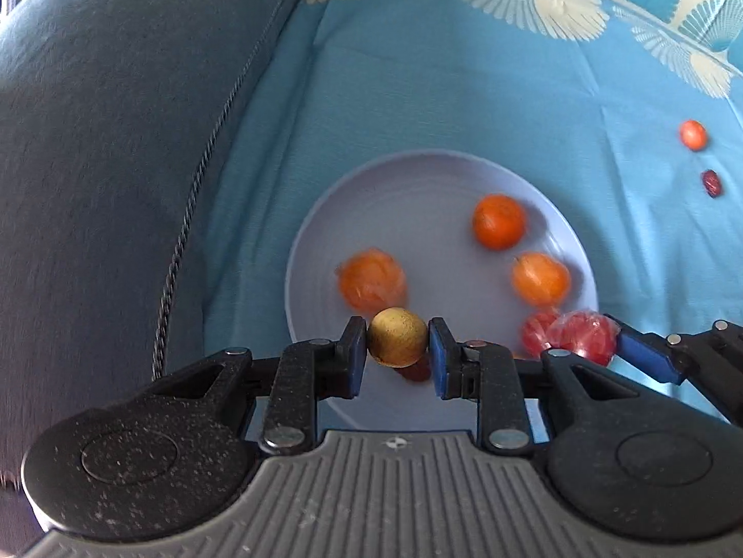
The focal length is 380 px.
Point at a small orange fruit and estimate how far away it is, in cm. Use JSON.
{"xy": [500, 218], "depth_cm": 23.8}
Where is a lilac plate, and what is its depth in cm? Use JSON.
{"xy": [408, 204], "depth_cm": 25.2}
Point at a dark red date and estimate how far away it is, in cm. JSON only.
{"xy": [710, 178], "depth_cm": 31.3}
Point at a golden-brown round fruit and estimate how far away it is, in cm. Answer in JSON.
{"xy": [397, 334], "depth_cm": 13.0}
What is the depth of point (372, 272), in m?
0.202
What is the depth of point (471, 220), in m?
0.256
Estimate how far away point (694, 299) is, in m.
0.262
